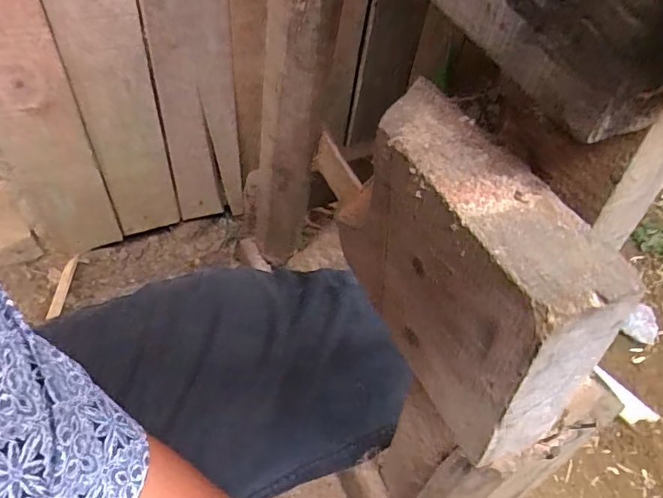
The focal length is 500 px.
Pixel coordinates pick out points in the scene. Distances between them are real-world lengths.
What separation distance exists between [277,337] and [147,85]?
35.5 centimetres

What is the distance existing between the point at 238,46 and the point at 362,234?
0.442 meters

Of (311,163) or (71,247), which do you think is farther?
(71,247)

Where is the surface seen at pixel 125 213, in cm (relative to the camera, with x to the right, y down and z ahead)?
(-29.8, -5.2, 73.0)

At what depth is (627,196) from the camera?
192mm

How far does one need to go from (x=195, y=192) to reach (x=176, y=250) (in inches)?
4.67

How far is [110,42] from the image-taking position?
53.1cm

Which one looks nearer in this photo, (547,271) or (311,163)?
(547,271)

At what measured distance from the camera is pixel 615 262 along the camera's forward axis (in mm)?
163

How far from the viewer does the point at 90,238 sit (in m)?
0.730

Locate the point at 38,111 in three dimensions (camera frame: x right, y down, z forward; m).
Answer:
(-0.324, -0.152, 0.556)

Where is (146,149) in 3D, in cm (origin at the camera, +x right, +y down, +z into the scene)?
(-24.2, -13.0, 65.9)

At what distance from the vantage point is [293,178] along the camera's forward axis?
0.528 meters

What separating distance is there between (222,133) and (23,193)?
259 millimetres

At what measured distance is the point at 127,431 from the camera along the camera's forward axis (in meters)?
0.269

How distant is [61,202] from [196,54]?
25.8 centimetres

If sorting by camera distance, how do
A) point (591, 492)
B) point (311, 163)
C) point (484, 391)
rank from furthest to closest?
1. point (591, 492)
2. point (311, 163)
3. point (484, 391)

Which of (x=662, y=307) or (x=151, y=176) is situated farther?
(x=662, y=307)

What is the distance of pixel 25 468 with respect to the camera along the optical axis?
8.56 inches

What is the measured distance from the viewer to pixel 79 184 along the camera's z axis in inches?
25.28

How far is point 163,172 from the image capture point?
705mm

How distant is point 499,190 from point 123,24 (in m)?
0.490

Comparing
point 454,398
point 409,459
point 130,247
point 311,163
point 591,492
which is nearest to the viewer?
point 454,398
